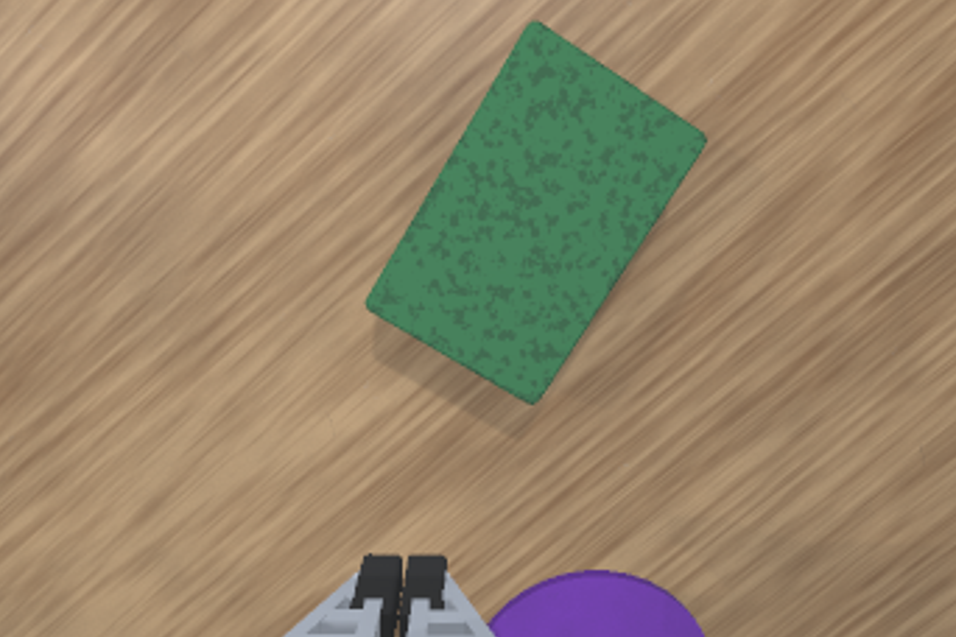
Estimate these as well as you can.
Q1. For alignment with the sponge, what lateral step should the arm take?
A) left 3.2 cm
B) right 3.2 cm
A1. B)

Q2. In the left-right direction, how far is the point at (703, 395) from the fingers?
A) right 9.8 cm
B) left 9.8 cm
A2. A)

Q3. Is moving up or moving down in the wrist cam view what aims the gripper at the sponge?
A) down
B) up
A3. B)

Q4. In gripper-forward terms, how far away is the sponge from the tips?
A) 3.1 cm
B) 1.5 cm
C) 6.4 cm
D) 0.8 cm
A4. C)

Q5. What's the distance from my viewpoint to the point at (703, 395)?
A) 45.8 cm
B) 21.4 cm
A5. B)

Q6. In the end effector's frame, where vertically is the point at (703, 395) compared with the gripper's line of pointing?
A6. Up 0.6 cm

